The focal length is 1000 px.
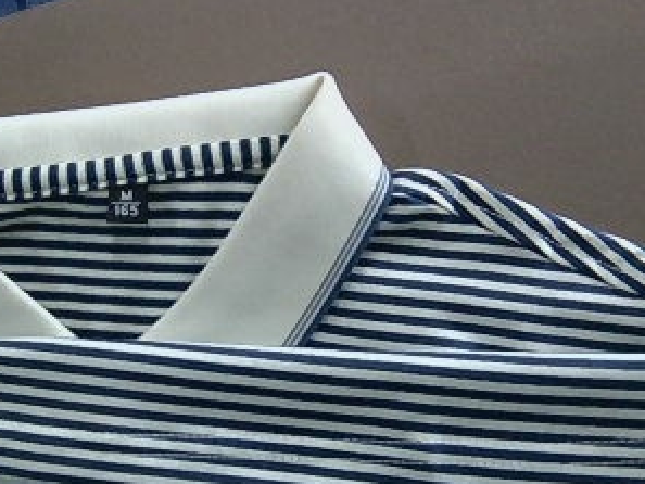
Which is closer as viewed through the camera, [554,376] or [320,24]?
[554,376]

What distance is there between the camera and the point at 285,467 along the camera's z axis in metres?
0.328

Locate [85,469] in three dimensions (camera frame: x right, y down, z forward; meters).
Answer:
(-0.079, 0.076, 0.325)

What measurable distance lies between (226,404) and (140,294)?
0.169 feet

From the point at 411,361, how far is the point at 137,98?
134mm

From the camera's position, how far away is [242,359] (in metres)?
0.328

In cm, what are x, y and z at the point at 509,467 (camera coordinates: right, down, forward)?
(5.9, 7.2, 32.7)

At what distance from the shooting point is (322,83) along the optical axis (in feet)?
1.147

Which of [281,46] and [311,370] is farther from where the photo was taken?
[281,46]

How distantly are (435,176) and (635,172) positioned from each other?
0.065m

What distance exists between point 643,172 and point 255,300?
13.5cm

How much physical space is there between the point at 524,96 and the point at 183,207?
0.121 metres

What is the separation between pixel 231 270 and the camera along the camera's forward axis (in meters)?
0.341

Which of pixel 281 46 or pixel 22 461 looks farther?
pixel 281 46

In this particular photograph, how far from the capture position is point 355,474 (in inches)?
12.92

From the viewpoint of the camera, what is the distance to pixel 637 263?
0.346 meters

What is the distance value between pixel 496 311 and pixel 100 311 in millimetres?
135

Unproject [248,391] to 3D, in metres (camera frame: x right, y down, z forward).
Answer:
(-0.024, 0.049, 0.329)

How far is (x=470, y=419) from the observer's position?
329 millimetres

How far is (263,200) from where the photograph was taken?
34.1cm

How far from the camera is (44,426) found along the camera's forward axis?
32.7cm
